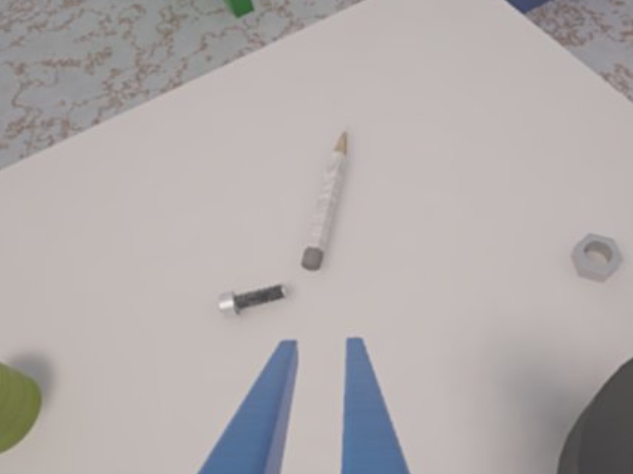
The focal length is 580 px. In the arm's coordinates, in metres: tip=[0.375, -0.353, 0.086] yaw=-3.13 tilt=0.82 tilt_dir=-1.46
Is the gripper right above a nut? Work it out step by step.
Nut: pixel (601, 247)
Spot straight below the gripper: (374, 451)
Error right in the image ~ 0.112 m
Error up in the image ~ 0.084 m
Image right, in the arm's axes = (cos(yaw), sin(yaw)) = (cos(-3.13), sin(-3.13)) = (-1.000, -0.012)
Image up, in the arm's axes = (-sin(yaw), cos(yaw)) = (0.012, -1.000)
Move = error right * image right + error up * image up = 0.112 * (-1.000, -0.012) + 0.084 * (0.012, -1.000) = (-0.111, -0.085) m
Target = tip + move = (0.375, -0.353) + (-0.111, -0.085) = (0.264, -0.438) m
Distance to move = sqrt((-0.111)**2 + (-0.085)**2) = 0.140 m
Lined up (within 0.02 m)? 0.140 >= 0.02, so no
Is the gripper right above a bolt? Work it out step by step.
Bolt: pixel (248, 299)
Spot straight below the gripper: (374, 451)
Error right in the image ~ -0.057 m
Error up in the image ~ 0.070 m
Image right, in the arm's axes = (cos(yaw), sin(yaw)) = (cos(-3.13), sin(-3.13)) = (-1.000, -0.012)
Image up, in the arm's axes = (-sin(yaw), cos(yaw)) = (0.012, -1.000)
Move = error right * image right + error up * image up = -0.057 * (-1.000, -0.012) + 0.070 * (0.012, -1.000) = (0.058, -0.069) m
Target = tip + move = (0.375, -0.353) + (0.058, -0.069) = (0.433, -0.422) m
Distance to move = sqrt(0.058**2 + (-0.069)**2) = 0.090 m
Lined up (within 0.02 m)? 0.090 >= 0.02, so no
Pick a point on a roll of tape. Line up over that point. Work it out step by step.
Roll of tape: pixel (611, 436)
Spot straight below the gripper: (374, 451)
Error right in the image ~ 0.083 m
Error up in the image ~ -0.008 m, after correcting for the viewing angle (in raw pixels, the point is above the landing spot)
Image right, in the arm's axes = (cos(yaw), sin(yaw)) = (cos(-3.13), sin(-3.13)) = (-1.000, -0.012)
Image up, in the arm's axes = (-sin(yaw), cos(yaw)) = (0.012, -1.000)
Move = error right * image right + error up * image up = 0.083 * (-1.000, -0.012) + (-0.008) * (0.012, -1.000) = (-0.083, 0.007) m
Target = tip + move = (0.375, -0.353) + (-0.083, 0.007) = (0.292, -0.346) m
Distance to move = sqrt((-0.083)**2 + 0.007**2) = 0.083 m
Lined up to begin with (within 0.02 m)? 0.083 >= 0.02, so no
